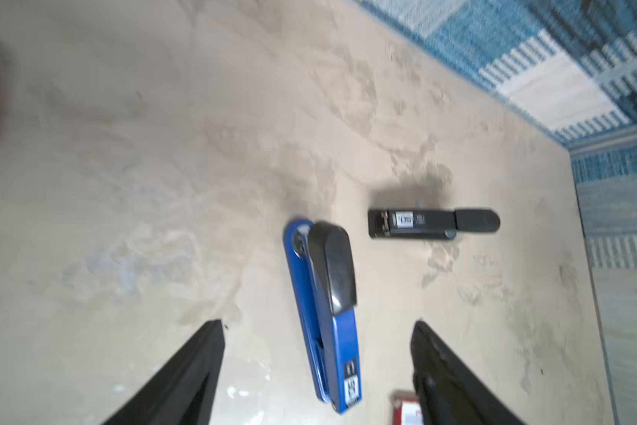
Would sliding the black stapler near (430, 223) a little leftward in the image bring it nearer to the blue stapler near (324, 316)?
yes
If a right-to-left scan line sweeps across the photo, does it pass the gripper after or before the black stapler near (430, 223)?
after
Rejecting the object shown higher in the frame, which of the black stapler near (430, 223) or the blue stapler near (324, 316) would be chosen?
the blue stapler
